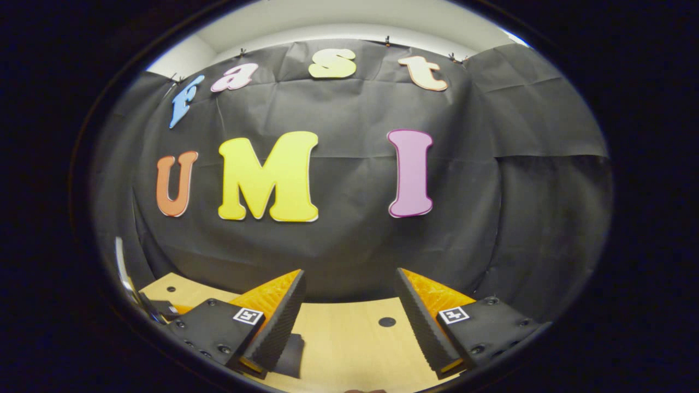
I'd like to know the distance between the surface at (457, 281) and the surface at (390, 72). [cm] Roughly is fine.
About 120 centimetres, straight-line.
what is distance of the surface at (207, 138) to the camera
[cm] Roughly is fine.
51 centimetres, roughly.
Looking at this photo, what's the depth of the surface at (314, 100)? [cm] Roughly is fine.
Around 57 centimetres.
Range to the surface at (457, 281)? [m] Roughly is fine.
It's roughly 0.67 metres from the lens.
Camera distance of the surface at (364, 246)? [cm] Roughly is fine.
Somewhere near 59 centimetres.
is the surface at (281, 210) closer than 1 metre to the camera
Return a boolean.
True
